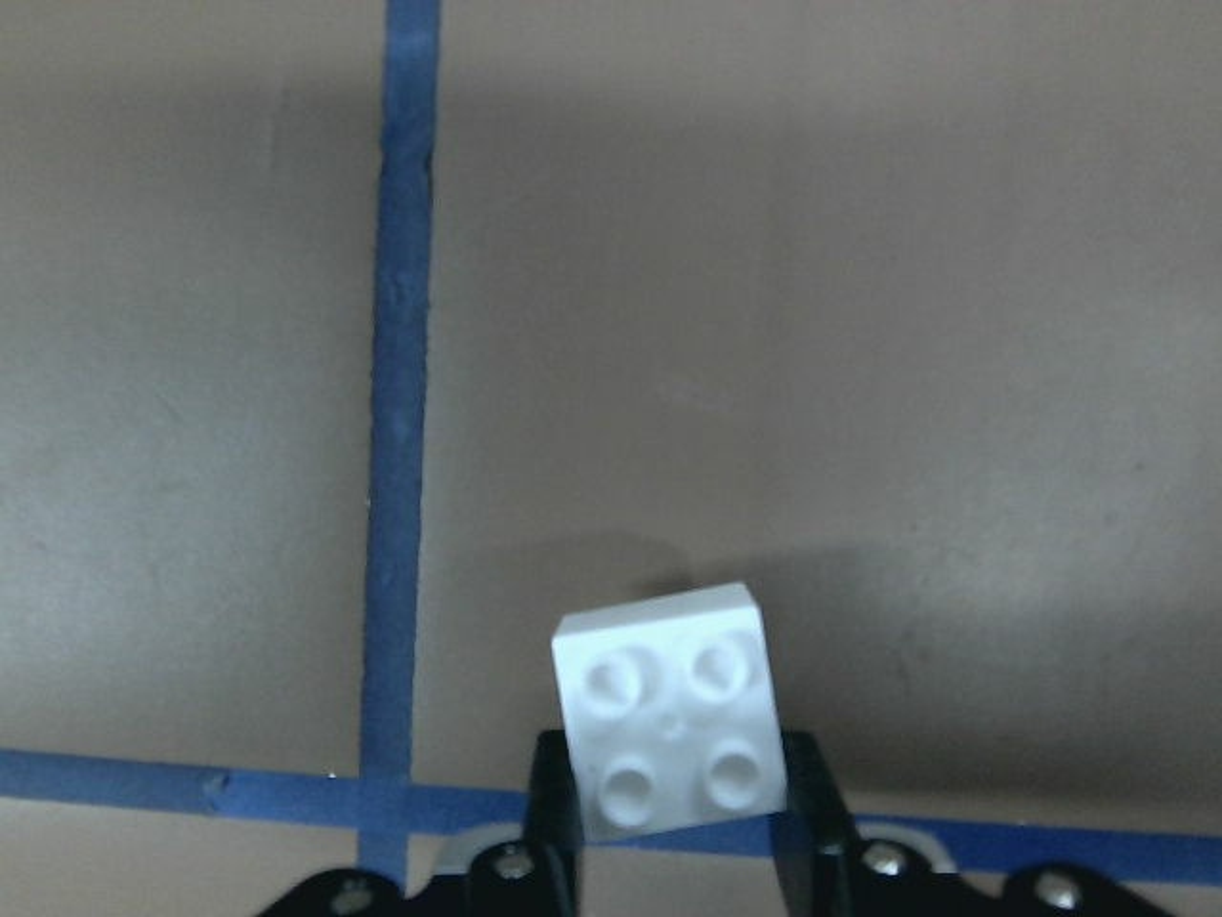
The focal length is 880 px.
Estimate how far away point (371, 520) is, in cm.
17.5
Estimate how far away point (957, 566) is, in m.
0.171
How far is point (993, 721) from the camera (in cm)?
17.2
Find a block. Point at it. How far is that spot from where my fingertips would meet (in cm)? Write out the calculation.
Where the fingertips would meet: pixel (684, 779), depth ~ 16.0 cm
Block: pixel (663, 679), depth ~ 14.7 cm
Ahead = object depth - fingertip depth = 14.7 - 16.0 = -1.3 cm
Right of the fingertips ~ -0.4 cm
Down from the fingertips ~ -2.2 cm
Straight-line distance = sqrt(ahead**2 + right**2 + down**2) = sqrt((-1.3)**2 + (-0.4)**2 + (-2.2)**2) = 2.6 cm
